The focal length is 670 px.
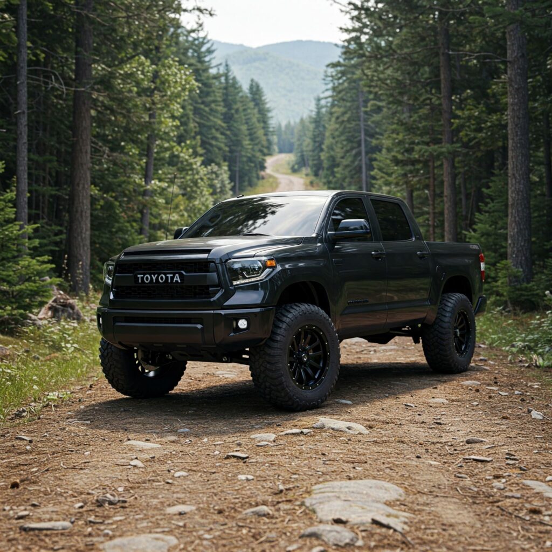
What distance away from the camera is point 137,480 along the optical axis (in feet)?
14.6

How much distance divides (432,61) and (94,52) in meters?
11.6

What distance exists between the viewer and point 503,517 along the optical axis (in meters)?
3.80

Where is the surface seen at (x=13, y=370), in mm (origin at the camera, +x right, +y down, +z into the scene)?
(-3295, 1182, 8383)

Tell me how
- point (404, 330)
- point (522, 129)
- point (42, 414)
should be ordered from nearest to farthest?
point (42, 414), point (404, 330), point (522, 129)

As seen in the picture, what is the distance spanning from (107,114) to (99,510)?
1713 centimetres

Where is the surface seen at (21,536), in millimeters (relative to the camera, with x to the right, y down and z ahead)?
(-1352, 1381, 3541)

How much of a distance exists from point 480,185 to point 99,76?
13606 millimetres

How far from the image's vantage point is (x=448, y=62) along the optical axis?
73.0ft

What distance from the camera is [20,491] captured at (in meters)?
4.30

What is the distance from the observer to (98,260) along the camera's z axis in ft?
73.4

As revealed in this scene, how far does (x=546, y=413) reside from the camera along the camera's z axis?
683 centimetres

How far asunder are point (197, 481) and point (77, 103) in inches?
633

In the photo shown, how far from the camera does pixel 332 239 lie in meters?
7.23

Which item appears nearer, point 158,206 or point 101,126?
point 101,126

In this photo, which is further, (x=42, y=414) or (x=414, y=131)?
(x=414, y=131)

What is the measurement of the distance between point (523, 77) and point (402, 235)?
8.94m

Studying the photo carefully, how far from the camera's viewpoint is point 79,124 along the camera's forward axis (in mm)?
18453

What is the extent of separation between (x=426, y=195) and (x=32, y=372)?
23.7m

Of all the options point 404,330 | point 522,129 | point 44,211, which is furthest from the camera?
point 44,211

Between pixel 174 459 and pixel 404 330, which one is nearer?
pixel 174 459

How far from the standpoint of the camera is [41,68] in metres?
16.3

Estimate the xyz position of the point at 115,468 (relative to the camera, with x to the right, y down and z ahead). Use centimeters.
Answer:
(-115, 137, 475)
